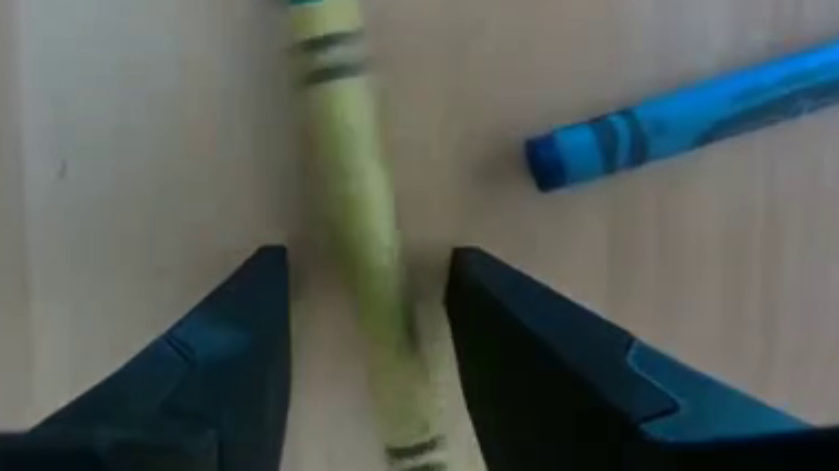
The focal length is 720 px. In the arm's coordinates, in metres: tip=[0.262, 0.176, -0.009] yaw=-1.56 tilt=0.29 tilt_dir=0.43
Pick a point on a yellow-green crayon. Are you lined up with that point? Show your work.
Yellow-green crayon: pixel (357, 233)
Going straight down, the gripper lands at: (389, 289)
Error right in the image ≈ -0.005 m
Error up in the image ≈ 0.010 m
Image right, in the arm's axes = (cos(yaw), sin(yaw)) = (cos(-1.56), sin(-1.56)) = (0.011, -1.000)
Image up, in the arm's axes = (-sin(yaw), cos(yaw)) = (1.000, 0.011)
Move = error right * image right + error up * image up = -0.005 * (0.011, -1.000) + 0.010 * (1.000, 0.011) = (0.010, 0.005) m
Goal = tip + move = (0.262, 0.176) + (0.010, 0.005) = (0.272, 0.181) m
Length of the move = sqrt(0.010^2 + 0.005^2) = 0.011 m
Lined up (within 0.02 m)? 0.011 < 0.02, so yes
